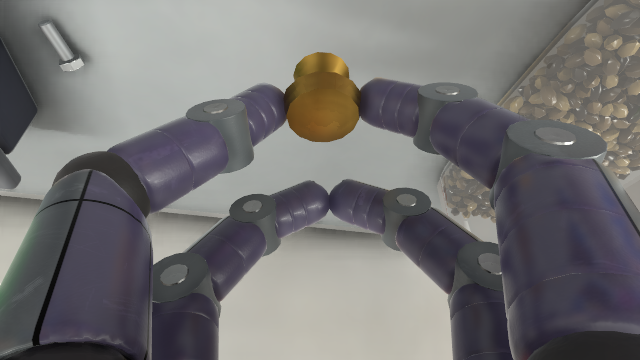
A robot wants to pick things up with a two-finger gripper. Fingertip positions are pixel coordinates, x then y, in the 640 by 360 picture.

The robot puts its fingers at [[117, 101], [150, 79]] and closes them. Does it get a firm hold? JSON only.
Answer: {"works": false, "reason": "misses"}

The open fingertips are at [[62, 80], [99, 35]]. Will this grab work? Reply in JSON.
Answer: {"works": true}

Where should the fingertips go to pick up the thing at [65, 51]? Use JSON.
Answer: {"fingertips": [[27, 46], [105, 45]]}

